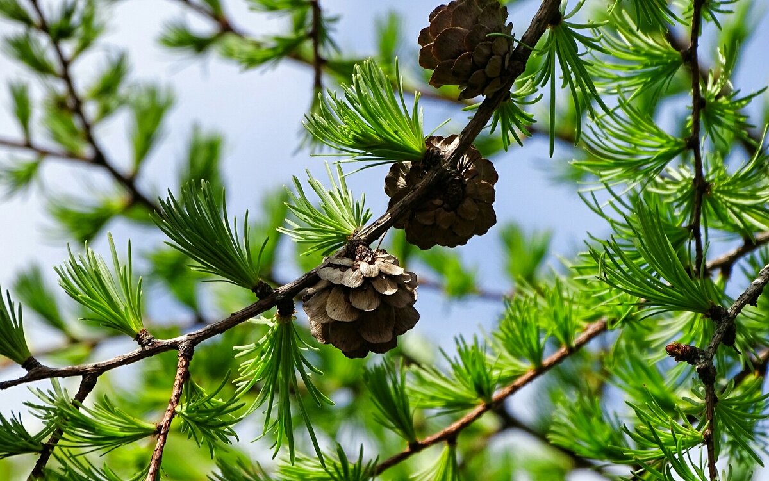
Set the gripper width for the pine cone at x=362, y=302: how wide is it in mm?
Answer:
About 26 mm, judging by the image.
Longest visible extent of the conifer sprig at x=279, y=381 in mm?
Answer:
It measures roughly 33 mm.
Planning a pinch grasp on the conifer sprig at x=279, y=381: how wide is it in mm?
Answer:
The conifer sprig at x=279, y=381: about 20 mm.
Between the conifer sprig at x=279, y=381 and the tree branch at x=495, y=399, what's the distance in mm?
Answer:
approx 80 mm
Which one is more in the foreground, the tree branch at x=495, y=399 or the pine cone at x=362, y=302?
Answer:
It looks like the pine cone is nearer.
